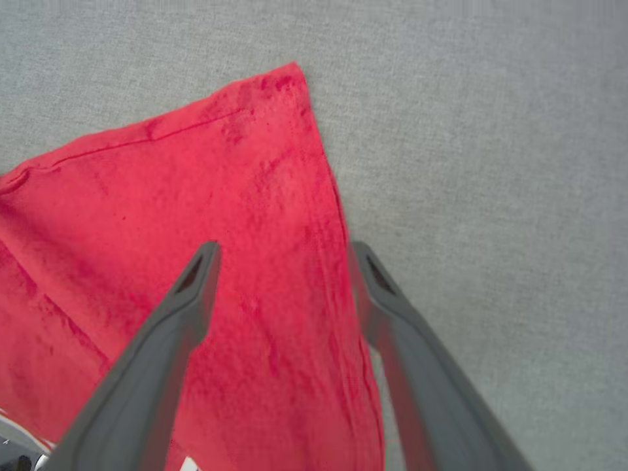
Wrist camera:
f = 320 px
1. What's the depth to the spot at (19, 296) in mm? No need to be exact. Don't use digits.
one hundred ninety millimetres
2. What's the distance from my viewpoint to the spot at (422, 339) in mm? No need to be exact. Don't use digits.
seventy-four millimetres
3. The spot at (329, 137) closer than 84 millimetres to the lens?
no
4. How far is it from the spot at (393, 195) over to the spot at (114, 17) in mm? No need to be exact. Don't use digits.
two hundred forty-one millimetres
5. Distance of the spot at (19, 296) relative to the spot at (422, 339) in mm? No need to be exact. Don't use digits.
two hundred fifty millimetres
6. Please compute the straight-line distance between the spot at (127, 241) and the spot at (190, 161). Report lengths in mm. No need to be exact. Don't use digits.
sixty-eight millimetres
